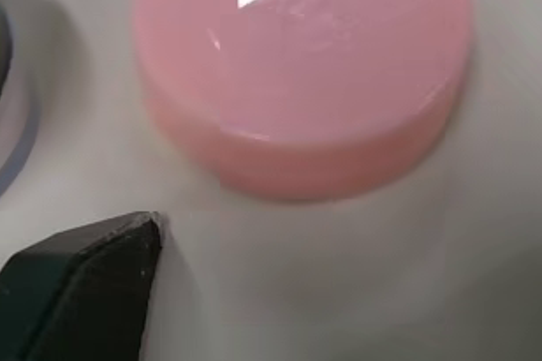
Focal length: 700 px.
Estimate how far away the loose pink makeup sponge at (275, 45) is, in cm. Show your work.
Actual size ≈ 4.9 cm
Opposite edges: (136, 45), (468, 45)
Size in the image = 468 - 136 = 332 px
Depth = focal length · actual size / size in the image = 700 · 4.9 / 332 = 10.3 cm
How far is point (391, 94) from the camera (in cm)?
10.0
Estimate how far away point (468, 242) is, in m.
0.105
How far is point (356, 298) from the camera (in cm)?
10.0
